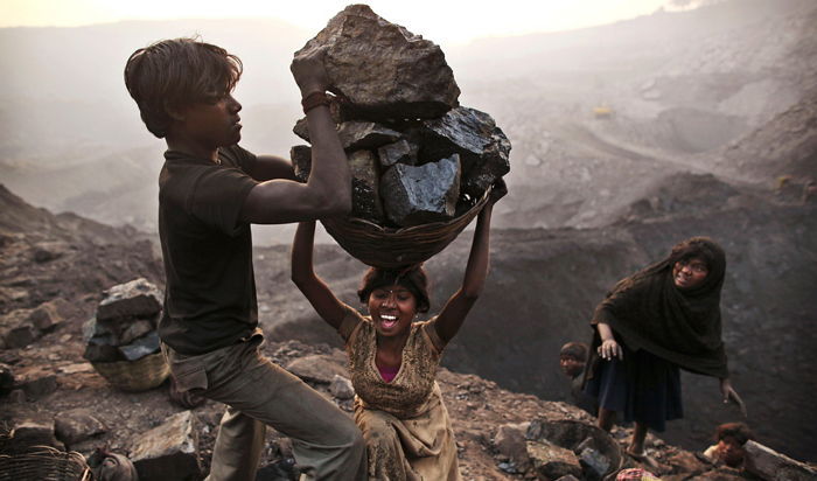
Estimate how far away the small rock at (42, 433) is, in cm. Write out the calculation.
Edge pixels: (12, 438), (62, 442)
Real size ≈ 30.6 cm
Size in the image = √((62 − 12)² + (442 − 438)²) = 50 px
Focal length ≈ 460 px
Depth = focal length × real size ÷ size in the image = 460 × 30.6 ÷ 50 = 281.5 cm
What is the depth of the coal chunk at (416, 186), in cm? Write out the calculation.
Edge pixels: (380, 186), (460, 186)
Real size ≈ 27.3 cm
Size in the image = 460 − 380 = 80 px
Depth = focal length × real size ÷ size in the image = 460 × 27.3 ÷ 80 = 157.0 cm
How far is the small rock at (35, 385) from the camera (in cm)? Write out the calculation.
Edge pixels: (18, 389), (57, 377)
Real size ≈ 31.5 cm
Size in the image = √((57 − 18)² + (389 − 377)²) = 41 px
Depth = focal length × real size ÷ size in the image = 460 × 31.5 ÷ 41 = 353.4 cm
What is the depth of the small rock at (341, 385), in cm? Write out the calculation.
Edge pixels: (328, 387), (353, 387)
Real size ≈ 21.1 cm
Size in the image = 353 − 328 = 25 px
Depth = focal length × real size ÷ size in the image = 460 × 21.1 ÷ 25 = 388.2 cm
